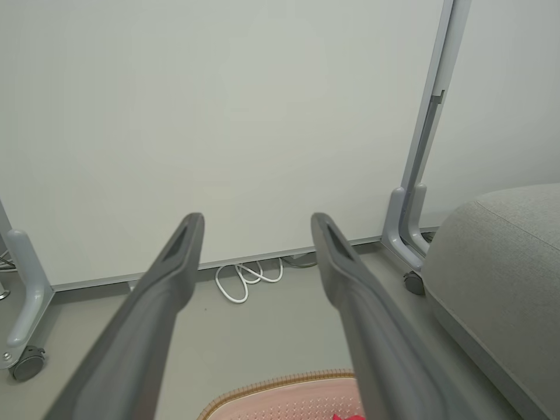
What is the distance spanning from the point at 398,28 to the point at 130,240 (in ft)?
2.511

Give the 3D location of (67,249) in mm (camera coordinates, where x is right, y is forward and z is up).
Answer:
(-484, 623, -91)

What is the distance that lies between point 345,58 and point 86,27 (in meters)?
0.491

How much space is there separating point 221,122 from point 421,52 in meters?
0.481

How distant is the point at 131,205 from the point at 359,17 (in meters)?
0.624

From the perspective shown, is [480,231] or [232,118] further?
[232,118]

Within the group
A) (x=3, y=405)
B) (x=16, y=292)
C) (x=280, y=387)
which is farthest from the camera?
(x=16, y=292)

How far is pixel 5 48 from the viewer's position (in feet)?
1.403

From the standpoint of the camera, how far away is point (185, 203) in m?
0.651

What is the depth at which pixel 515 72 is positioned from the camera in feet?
2.440

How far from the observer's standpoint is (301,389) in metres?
0.430

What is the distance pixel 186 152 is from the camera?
1.963 feet

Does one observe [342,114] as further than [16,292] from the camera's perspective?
No

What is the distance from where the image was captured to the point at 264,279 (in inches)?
31.97

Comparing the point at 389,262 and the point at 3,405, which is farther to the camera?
the point at 389,262

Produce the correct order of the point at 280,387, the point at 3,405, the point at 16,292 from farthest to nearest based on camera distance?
the point at 16,292, the point at 3,405, the point at 280,387

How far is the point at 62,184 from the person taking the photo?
1.823 ft

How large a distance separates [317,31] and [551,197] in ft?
1.759

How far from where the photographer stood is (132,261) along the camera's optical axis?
0.683 m

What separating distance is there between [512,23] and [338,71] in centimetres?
47.0

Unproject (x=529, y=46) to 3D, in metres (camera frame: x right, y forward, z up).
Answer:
(0.644, 0.714, 0.421)

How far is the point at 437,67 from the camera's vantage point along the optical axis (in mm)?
675

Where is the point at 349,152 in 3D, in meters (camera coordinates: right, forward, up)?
(0.173, 0.714, 0.143)
